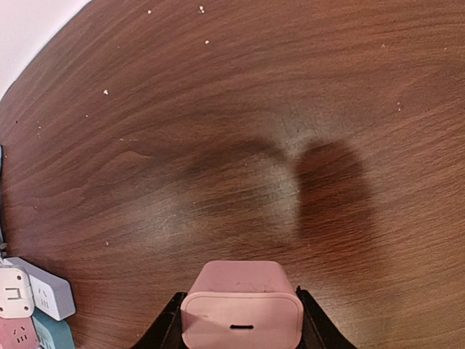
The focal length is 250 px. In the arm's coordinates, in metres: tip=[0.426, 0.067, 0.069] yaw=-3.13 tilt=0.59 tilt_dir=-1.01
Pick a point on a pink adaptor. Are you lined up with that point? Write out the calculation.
Pink adaptor: at (243, 305)
Going straight down, the gripper lands at: (240, 305)
Gap right in the image ≈ 0.008 m
Gap up in the image ≈ 0.010 m
Image right, in the arm's axes = (cos(yaw), sin(yaw)) = (cos(-3.13), sin(-3.13)) = (-1.000, -0.012)
Image up, in the arm's axes = (-sin(yaw), cos(yaw)) = (0.012, -1.000)
Move = gap right · image right + gap up · image up = 0.008 · (-1.000, -0.012) + 0.010 · (0.012, -1.000) = (-0.008, -0.010) m
Target = tip + move = (0.426, 0.067) + (-0.008, -0.010) = (0.418, 0.057) m
Distance to move = √((-0.008)² + (-0.010)²) = 0.013 m
Lined up (within 0.02 m)? 0.013 < 0.02, so yes
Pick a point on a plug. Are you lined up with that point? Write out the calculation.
Plug: at (54, 334)
Going straight down, the gripper lands at: (240, 305)
Gap right in the image ≈ -0.249 m
Gap up in the image ≈ -0.125 m
Image right, in the arm's axes = (cos(yaw), sin(yaw)) = (cos(-3.13), sin(-3.13)) = (-1.000, -0.012)
Image up, in the arm's axes = (-sin(yaw), cos(yaw)) = (0.012, -1.000)
Move = gap right · image right + gap up · image up = -0.249 · (-1.000, -0.012) + (-0.125) · (0.012, -1.000) = (0.247, 0.128) m
Target = tip + move = (0.426, 0.067) + (0.247, 0.128) = (0.673, 0.195) m
Distance to move = √(0.247² + 0.128²) = 0.278 m
Lined up (within 0.02 m)? 0.278 ≥ 0.02, so no
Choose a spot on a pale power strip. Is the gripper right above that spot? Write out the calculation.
Pale power strip: at (52, 292)
Going straight down, the gripper lands at: (240, 305)
Gap right in the image ≈ -0.217 m
Gap up in the image ≈ -0.057 m (measured parallel to the ground, though from here the point appears above the landing spot)
Image right, in the arm's axes = (cos(yaw), sin(yaw)) = (cos(-3.13), sin(-3.13)) = (-1.000, -0.012)
Image up, in the arm's axes = (-sin(yaw), cos(yaw)) = (0.012, -1.000)
Move = gap right · image right + gap up · image up = -0.217 · (-1.000, -0.012) + (-0.057) · (0.012, -1.000) = (0.216, 0.060) m
Target = tip + move = (0.426, 0.067) + (0.216, 0.060) = (0.642, 0.127) m
Distance to move = √(0.216² + 0.060²) = 0.224 m
Lined up (within 0.02 m)? 0.224 ≥ 0.02, so no
